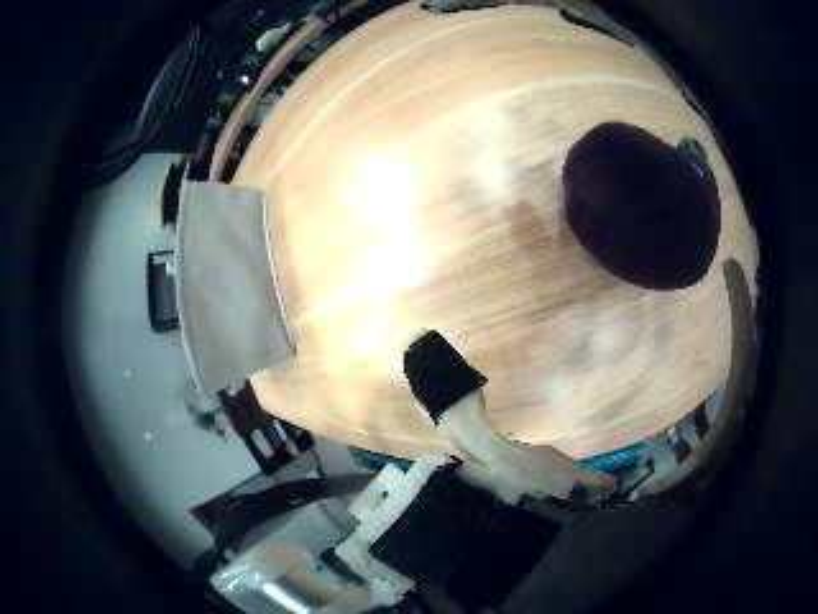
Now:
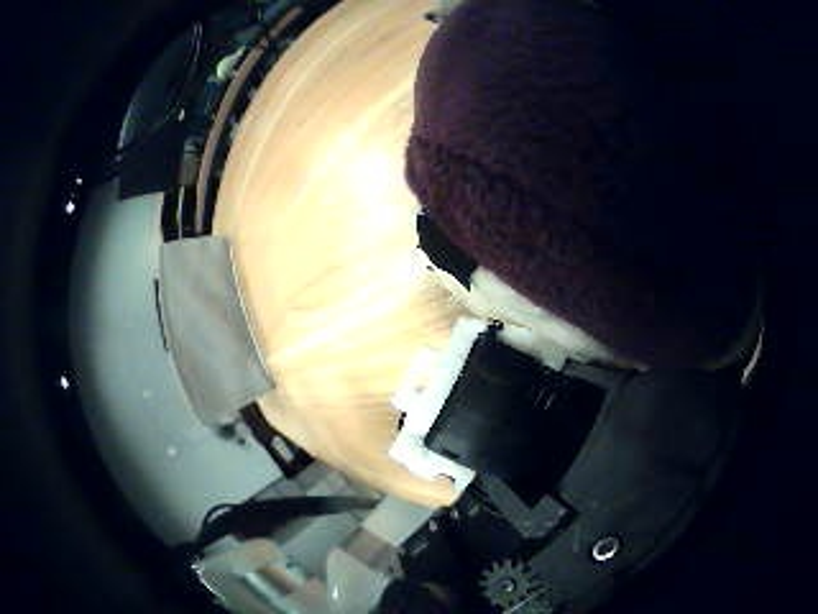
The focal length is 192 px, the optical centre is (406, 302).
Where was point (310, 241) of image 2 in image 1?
[423, 174]
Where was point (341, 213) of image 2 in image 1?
[469, 155]
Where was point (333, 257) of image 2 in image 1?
[454, 187]
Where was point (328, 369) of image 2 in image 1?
[411, 304]
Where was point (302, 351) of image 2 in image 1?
[372, 292]
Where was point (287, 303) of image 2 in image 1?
[364, 238]
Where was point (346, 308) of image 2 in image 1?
[462, 230]
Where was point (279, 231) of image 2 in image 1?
[371, 168]
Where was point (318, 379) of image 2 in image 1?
[386, 323]
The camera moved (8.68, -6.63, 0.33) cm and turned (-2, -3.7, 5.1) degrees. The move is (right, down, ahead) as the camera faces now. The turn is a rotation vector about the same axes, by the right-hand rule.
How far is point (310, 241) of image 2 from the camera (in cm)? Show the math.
Match in image 1: (423, 174)
Lens distortion: too large to triangulate
Depth by eye ≈ 13.5 cm
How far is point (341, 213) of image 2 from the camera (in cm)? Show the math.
Match in image 1: (469, 155)
Lens distortion: too large to triangulate
Depth by eye ≈ 11.1 cm
